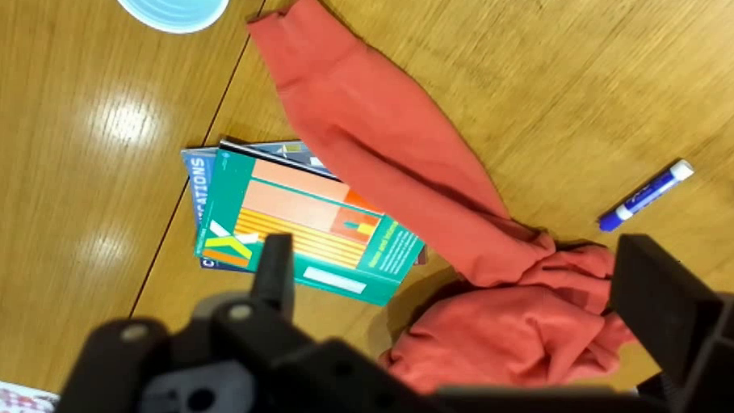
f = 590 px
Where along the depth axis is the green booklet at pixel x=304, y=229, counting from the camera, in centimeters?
74.9 cm
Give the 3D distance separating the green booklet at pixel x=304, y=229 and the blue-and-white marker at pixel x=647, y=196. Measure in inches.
16.0 in
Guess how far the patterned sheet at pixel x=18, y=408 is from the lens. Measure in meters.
1.162 m
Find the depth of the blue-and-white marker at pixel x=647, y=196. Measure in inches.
27.4 in
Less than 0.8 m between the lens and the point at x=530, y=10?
Yes
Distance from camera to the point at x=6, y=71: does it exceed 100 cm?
No
